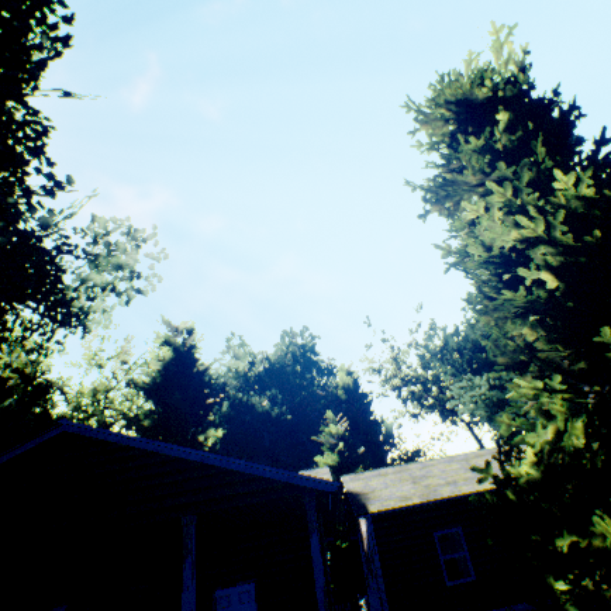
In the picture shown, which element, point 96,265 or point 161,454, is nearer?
point 161,454

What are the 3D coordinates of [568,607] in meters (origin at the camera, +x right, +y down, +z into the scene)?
(3.60, 4.09, 6.25)

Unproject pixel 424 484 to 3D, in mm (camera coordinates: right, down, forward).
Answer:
(4689, 6920, 17872)

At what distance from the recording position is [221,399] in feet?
212

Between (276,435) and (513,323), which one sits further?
(276,435)

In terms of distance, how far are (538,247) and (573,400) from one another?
97.1 inches

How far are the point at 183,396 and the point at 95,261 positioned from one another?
1682 cm

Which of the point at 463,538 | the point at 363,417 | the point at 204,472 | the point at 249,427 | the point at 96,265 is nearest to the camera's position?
the point at 204,472

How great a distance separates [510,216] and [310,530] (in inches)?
290

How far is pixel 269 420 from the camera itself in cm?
5431

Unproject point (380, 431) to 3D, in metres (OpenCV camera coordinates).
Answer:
(11.85, 19.20, 70.66)

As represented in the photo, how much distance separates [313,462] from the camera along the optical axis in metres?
64.2

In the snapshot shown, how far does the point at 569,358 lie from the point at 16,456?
11.1 meters

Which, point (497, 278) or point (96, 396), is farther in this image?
point (96, 396)

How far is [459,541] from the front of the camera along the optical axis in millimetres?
25131

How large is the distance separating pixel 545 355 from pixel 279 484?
19.8 ft

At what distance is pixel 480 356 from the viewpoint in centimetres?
841

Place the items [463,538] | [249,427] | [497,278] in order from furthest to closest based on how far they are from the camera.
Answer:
[249,427] → [463,538] → [497,278]

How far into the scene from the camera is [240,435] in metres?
56.9

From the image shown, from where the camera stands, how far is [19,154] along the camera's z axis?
17.1 metres

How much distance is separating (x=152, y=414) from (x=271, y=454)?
20161mm

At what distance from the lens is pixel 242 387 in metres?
68.3

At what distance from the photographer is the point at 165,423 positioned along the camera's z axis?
3758 cm
